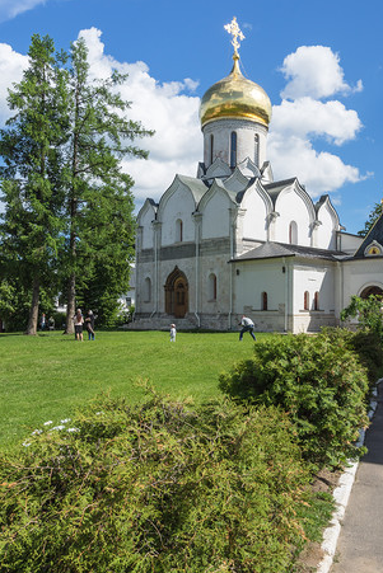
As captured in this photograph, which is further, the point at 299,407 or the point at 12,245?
the point at 12,245

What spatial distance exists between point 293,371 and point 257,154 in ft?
112

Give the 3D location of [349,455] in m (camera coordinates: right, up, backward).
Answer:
(2.05, -2.19, -6.36)

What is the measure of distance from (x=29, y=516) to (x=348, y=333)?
835cm

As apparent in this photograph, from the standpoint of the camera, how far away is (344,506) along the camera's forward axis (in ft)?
16.6

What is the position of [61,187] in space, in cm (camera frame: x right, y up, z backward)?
(-683, 525, -2762)

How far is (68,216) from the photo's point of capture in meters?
27.8

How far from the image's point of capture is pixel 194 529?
229 cm

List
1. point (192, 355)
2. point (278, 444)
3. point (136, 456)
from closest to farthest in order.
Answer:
point (136, 456) < point (278, 444) < point (192, 355)

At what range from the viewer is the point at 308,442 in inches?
214

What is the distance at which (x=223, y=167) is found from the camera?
37.3m

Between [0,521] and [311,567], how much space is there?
241cm

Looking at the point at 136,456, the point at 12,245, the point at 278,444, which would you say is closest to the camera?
the point at 136,456

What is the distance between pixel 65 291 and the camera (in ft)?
113

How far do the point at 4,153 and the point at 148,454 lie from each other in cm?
2750

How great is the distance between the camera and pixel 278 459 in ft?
10.7

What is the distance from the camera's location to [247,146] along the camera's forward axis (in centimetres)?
3771

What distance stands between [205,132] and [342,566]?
37.7 metres

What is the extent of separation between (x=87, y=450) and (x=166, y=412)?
0.97 m

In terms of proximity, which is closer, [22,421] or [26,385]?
[22,421]

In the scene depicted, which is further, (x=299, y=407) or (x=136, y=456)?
(x=299, y=407)

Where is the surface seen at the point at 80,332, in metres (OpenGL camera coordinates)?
(-4.90, -2.06, -22.96)

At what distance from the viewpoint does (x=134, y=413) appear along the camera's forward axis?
346cm
